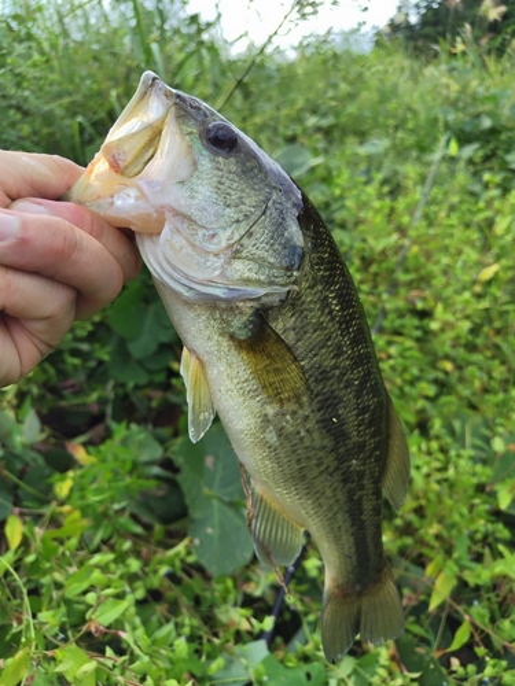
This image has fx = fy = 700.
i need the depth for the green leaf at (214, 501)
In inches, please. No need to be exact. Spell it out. Nineteen inches
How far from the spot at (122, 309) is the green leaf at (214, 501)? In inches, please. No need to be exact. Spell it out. Seven inches
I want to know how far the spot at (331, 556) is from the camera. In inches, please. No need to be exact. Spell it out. Sixteen inches
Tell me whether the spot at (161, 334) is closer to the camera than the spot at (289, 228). No
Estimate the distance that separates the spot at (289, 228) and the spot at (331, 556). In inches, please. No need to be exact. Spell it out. Eight inches
